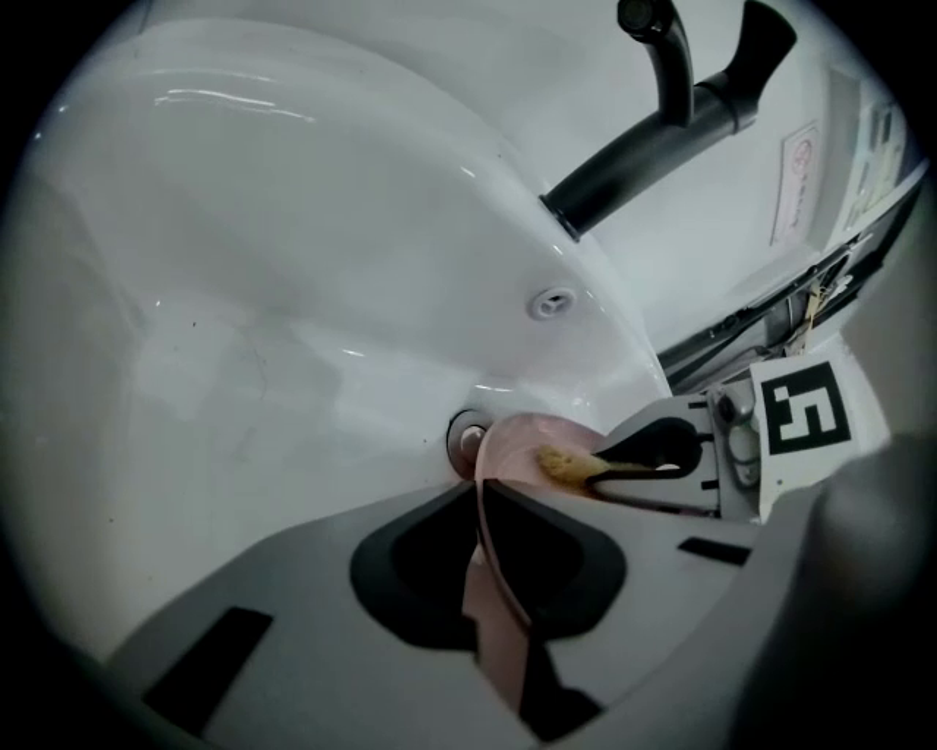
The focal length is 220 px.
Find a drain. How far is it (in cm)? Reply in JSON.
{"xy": [470, 425], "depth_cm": 17.7}
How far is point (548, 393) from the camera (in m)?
0.25
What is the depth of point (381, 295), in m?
0.10
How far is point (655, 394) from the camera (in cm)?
28.1
